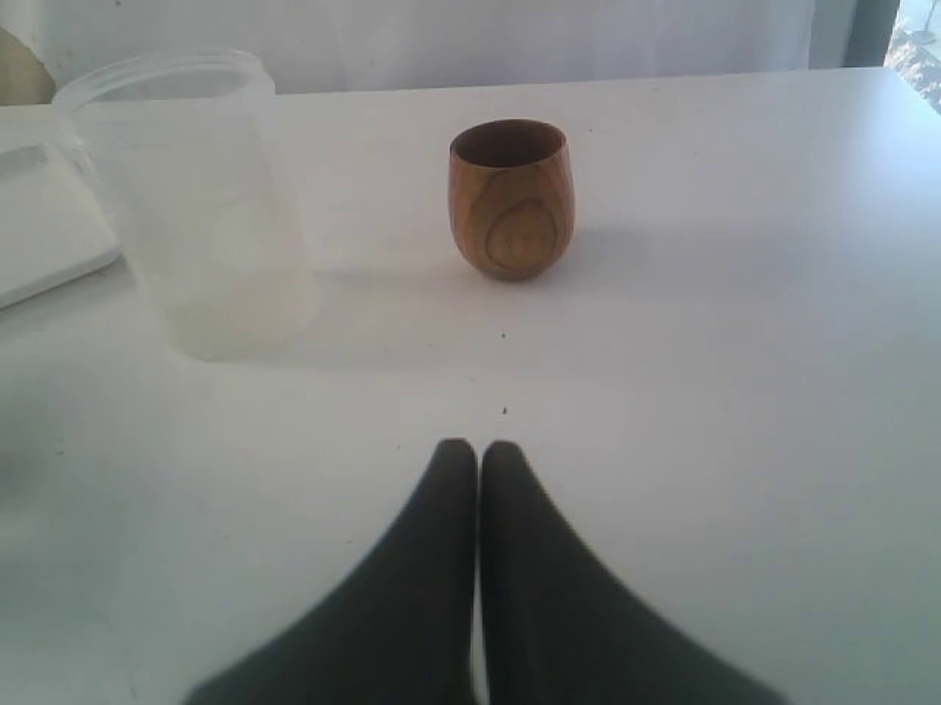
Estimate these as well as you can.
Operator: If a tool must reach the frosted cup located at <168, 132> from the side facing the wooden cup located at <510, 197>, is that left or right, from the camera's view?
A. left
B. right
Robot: B
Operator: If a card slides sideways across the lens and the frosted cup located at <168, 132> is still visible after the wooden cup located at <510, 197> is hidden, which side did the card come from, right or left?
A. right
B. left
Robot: A
